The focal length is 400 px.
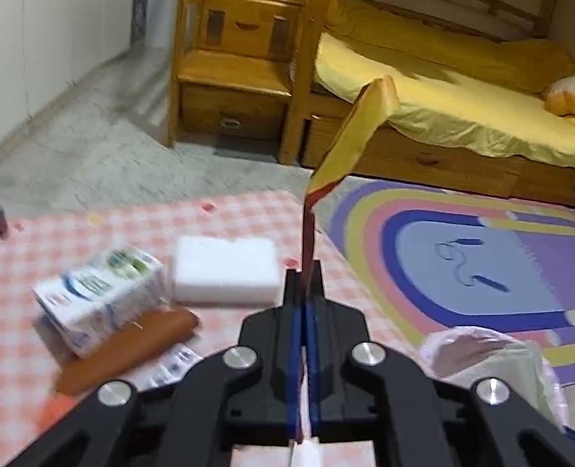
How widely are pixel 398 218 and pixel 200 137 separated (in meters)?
0.816

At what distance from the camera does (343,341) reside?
8.9cm

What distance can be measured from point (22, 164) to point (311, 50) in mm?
1085

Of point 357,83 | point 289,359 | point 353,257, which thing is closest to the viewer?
point 289,359

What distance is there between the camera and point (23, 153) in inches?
47.44

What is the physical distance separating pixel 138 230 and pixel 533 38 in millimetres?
3142

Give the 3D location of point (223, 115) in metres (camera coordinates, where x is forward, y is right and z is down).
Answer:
(1.446, -0.247, -0.445)

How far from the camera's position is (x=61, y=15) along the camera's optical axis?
1267 millimetres

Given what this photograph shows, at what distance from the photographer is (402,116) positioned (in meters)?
1.276

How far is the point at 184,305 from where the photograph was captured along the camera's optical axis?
14.00 inches

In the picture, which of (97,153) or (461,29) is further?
(461,29)

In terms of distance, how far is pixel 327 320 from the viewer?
0.095m

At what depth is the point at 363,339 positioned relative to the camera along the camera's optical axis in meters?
0.089

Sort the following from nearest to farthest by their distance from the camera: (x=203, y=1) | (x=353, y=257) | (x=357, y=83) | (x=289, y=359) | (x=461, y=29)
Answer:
1. (x=289, y=359)
2. (x=353, y=257)
3. (x=357, y=83)
4. (x=203, y=1)
5. (x=461, y=29)

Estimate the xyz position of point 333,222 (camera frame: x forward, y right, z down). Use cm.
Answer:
(121.3, 14.0, -3.3)

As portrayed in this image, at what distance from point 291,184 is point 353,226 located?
27.3 cm

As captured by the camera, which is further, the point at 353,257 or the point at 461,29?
the point at 461,29

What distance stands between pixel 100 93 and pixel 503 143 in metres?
1.826

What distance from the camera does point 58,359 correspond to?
0.914 ft

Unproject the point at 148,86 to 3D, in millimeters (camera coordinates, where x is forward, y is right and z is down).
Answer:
(1834, -721, -733)

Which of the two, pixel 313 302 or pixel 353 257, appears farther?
pixel 353 257

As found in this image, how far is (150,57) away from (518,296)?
235.6 centimetres

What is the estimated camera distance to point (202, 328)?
1.109 ft
